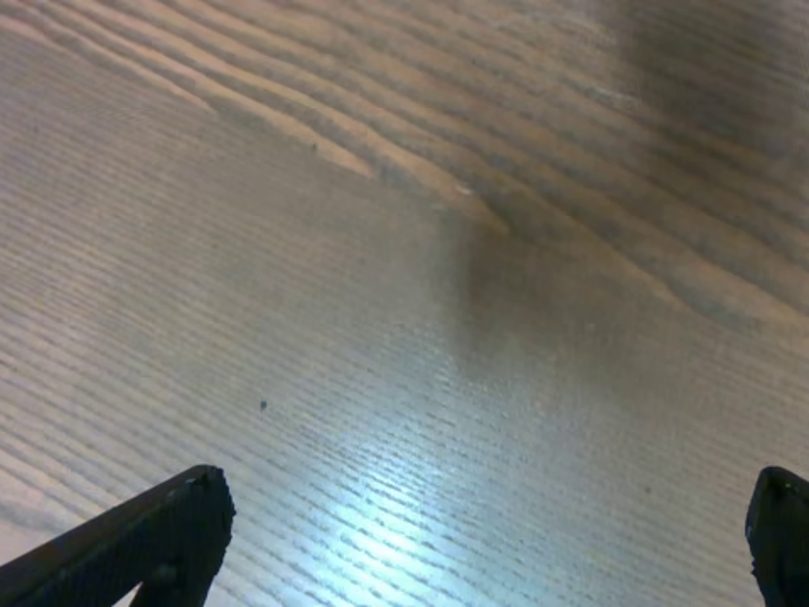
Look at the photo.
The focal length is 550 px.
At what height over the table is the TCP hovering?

Approx. 4.9 inches.

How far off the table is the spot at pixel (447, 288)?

Approx. 0.0 inches.

